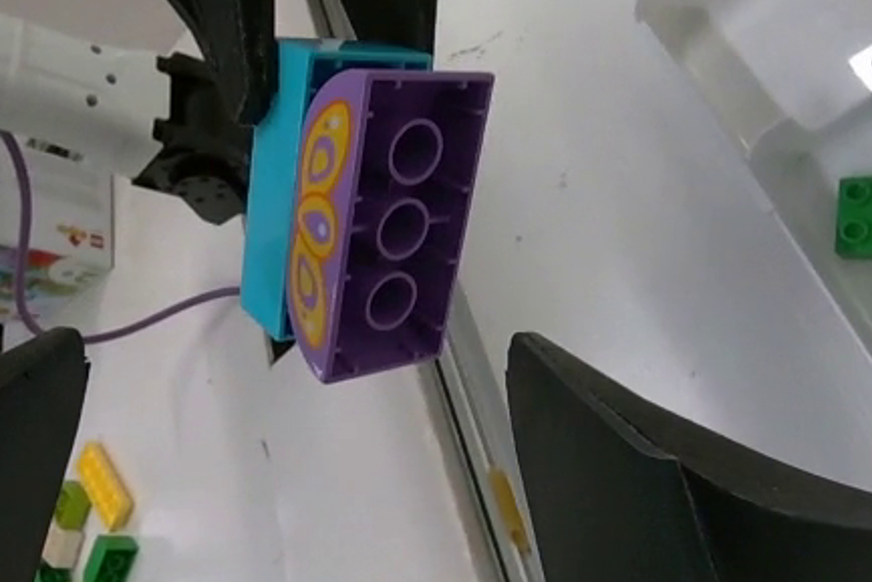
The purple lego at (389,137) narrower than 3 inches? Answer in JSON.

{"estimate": true}

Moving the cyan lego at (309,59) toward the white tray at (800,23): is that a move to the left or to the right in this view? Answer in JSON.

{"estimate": "right"}

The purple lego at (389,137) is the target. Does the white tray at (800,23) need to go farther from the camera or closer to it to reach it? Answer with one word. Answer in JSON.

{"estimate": "closer"}

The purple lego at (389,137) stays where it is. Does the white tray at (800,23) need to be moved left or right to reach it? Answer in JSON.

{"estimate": "left"}

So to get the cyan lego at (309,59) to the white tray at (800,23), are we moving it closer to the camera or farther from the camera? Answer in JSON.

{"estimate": "farther"}

